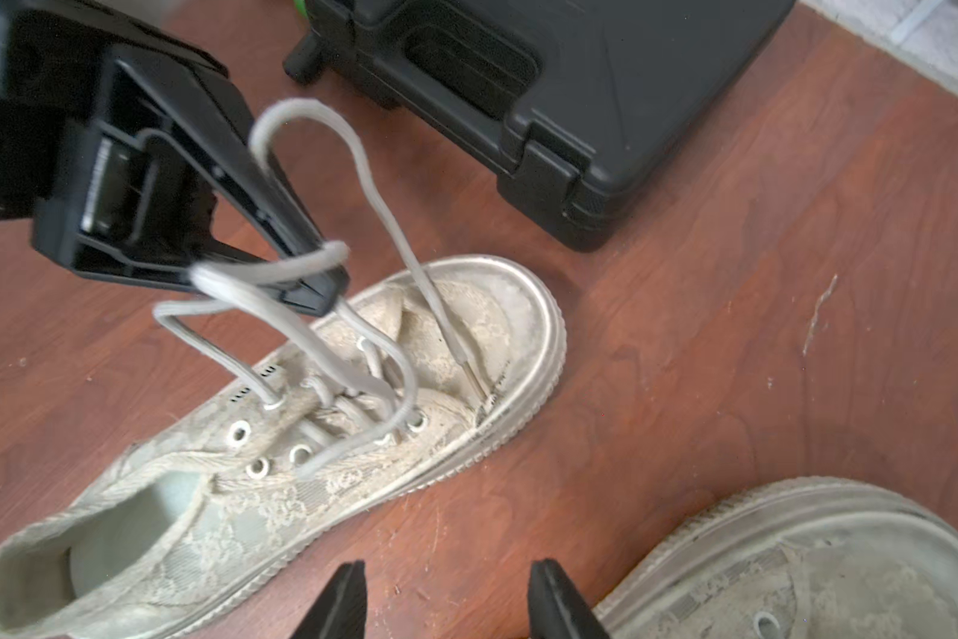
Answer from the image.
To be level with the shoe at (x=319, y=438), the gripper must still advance 2.5 inches.
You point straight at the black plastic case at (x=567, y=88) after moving 2.1 inches to the right and 4.2 inches up.
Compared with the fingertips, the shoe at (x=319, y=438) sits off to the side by 2.0 inches to the left.
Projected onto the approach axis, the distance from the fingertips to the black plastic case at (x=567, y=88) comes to 6.3 inches.
